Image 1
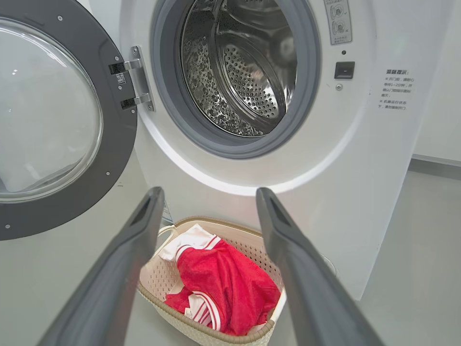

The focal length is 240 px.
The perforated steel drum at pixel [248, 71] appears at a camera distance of 742 mm.
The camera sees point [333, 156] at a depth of 377 mm.
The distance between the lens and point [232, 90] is 784 mm.
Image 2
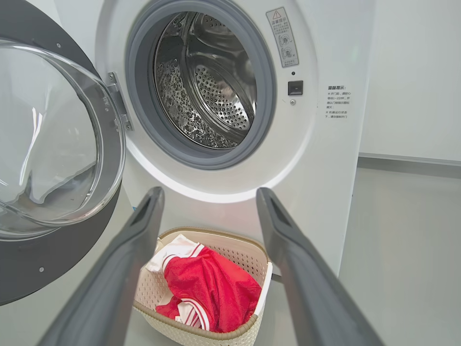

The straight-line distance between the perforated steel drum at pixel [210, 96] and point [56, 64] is 539 mm.
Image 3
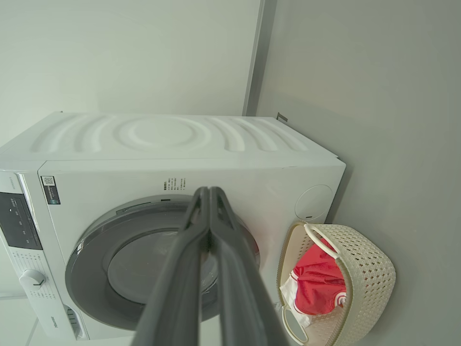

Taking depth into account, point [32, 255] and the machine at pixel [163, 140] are 379 mm apart.
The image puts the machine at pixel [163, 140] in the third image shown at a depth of 584 mm.
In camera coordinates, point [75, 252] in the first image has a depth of 703 mm.
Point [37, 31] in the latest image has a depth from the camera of 733 mm.
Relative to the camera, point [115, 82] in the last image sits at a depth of 904 mm.
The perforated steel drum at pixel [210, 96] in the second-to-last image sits 810 mm from the camera.
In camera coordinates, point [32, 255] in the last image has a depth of 431 mm.
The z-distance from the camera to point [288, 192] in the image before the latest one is 454 mm.
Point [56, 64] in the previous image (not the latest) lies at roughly 314 mm from the camera.
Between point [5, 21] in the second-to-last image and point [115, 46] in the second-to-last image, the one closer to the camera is point [5, 21] in the second-to-last image.
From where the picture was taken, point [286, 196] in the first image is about 450 mm away.
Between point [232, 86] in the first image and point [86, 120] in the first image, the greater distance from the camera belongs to point [232, 86] in the first image.
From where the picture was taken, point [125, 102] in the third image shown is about 949 mm away.
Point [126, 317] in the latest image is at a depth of 558 mm.
